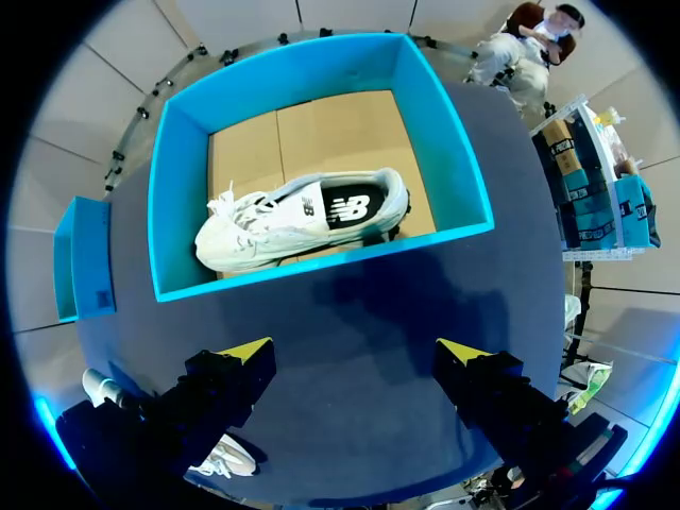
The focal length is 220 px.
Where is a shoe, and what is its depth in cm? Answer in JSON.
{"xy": [320, 211], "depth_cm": 21.3}
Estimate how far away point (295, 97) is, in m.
0.298
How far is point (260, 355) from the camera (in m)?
0.088
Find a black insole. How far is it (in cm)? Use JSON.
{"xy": [353, 204], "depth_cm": 27.4}
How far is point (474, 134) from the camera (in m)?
0.328
